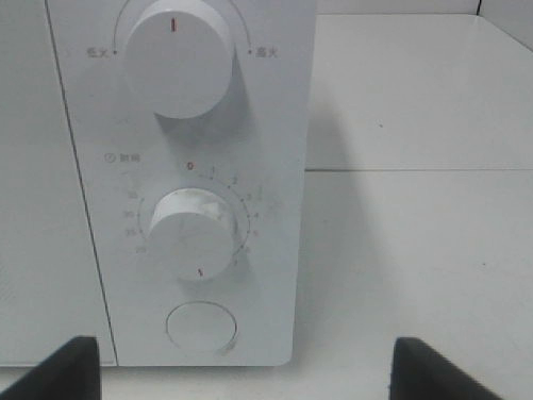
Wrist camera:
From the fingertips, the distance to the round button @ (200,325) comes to fifteen centimetres.
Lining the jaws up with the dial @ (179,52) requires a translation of two centimetres to the left and seven centimetres up.
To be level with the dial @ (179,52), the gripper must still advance eight centimetres.
